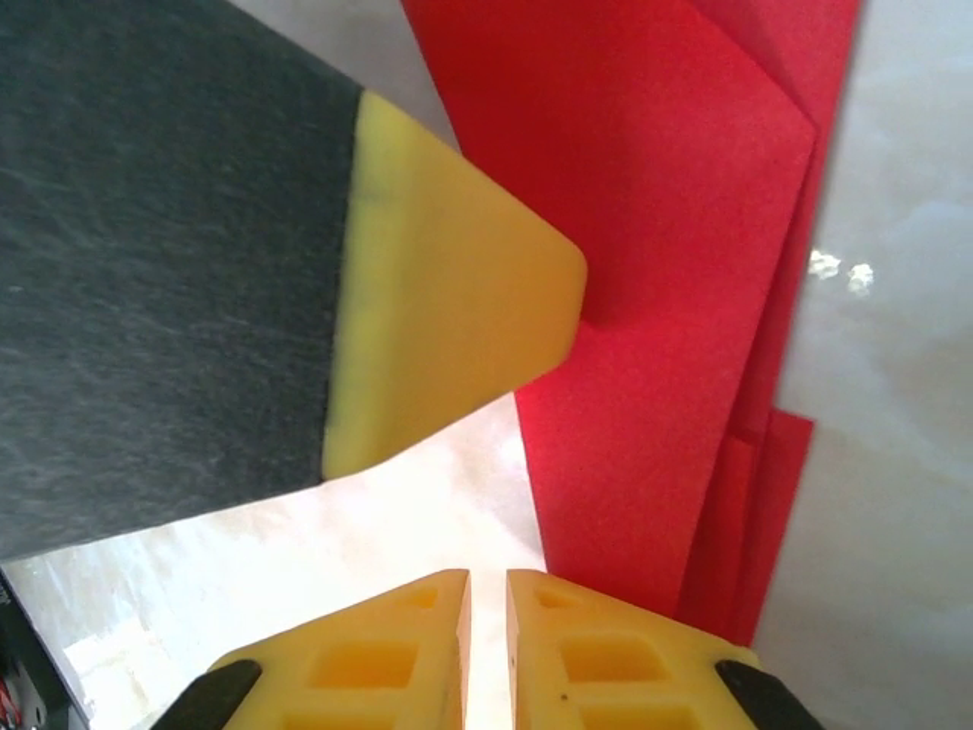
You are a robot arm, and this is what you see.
How far the fingers are from the layered paper seen at (669, 304)?
Answer:
Around 52 mm, I'd say.
